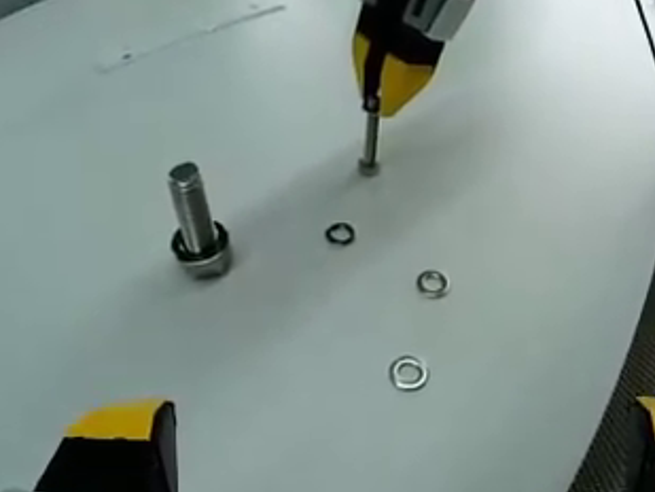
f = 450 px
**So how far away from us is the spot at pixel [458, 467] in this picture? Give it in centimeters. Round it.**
About 18 cm

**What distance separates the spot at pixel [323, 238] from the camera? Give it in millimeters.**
About 279 mm

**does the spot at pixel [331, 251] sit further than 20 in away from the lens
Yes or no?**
No

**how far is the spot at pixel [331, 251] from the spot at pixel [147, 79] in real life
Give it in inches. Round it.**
About 12 in

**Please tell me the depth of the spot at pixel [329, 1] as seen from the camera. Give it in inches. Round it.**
About 25 in

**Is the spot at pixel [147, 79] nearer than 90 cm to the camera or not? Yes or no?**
Yes

